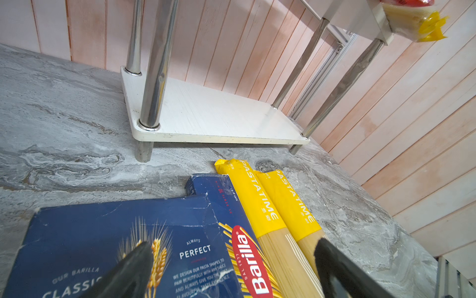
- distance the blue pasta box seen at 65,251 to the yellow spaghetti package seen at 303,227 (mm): 308
